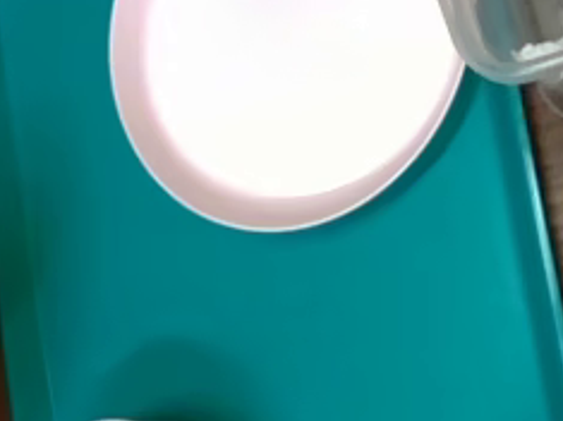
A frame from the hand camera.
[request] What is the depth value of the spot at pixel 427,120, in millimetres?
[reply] 328 millimetres
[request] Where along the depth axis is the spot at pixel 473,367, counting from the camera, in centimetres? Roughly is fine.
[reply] 32 centimetres
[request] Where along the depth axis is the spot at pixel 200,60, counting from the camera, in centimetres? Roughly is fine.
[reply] 39 centimetres
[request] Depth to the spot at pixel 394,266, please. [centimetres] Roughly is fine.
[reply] 34 centimetres
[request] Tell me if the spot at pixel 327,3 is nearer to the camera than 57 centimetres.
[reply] Yes
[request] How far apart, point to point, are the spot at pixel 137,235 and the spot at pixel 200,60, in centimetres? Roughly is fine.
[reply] 10 centimetres
